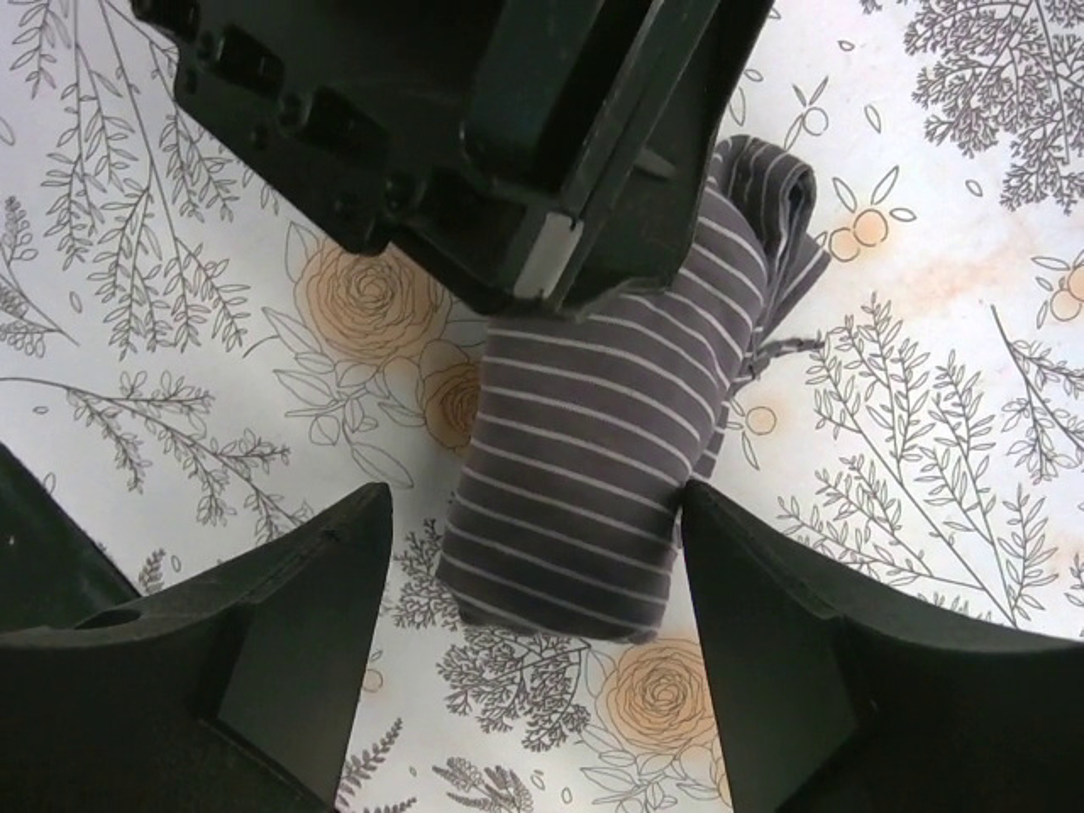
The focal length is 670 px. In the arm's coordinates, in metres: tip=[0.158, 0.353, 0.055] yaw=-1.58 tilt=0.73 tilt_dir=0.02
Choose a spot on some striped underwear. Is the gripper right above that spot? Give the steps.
Striped underwear: at (603, 410)
Going straight down, the gripper lands at: (536, 499)
Gap right in the image ≈ 0.014 m
Gap up in the image ≈ 0.021 m
Image right, in the arm's axes = (cos(yaw), sin(yaw)) = (cos(-1.58), sin(-1.58)) = (-0.009, -1.000)
Image up, in the arm's axes = (-sin(yaw), cos(yaw)) = (1.000, -0.009)
Move = gap right · image right + gap up · image up = 0.014 · (-0.009, -1.000) + 0.021 · (1.000, -0.009) = (0.021, -0.014) m
Target = tip + move = (0.158, 0.353) + (0.021, -0.014) = (0.179, 0.339) m
Length of the move = √(0.021² + (-0.014)²) = 0.025 m
Lined up (within 0.02 m)? 0.025 ≥ 0.02, so no
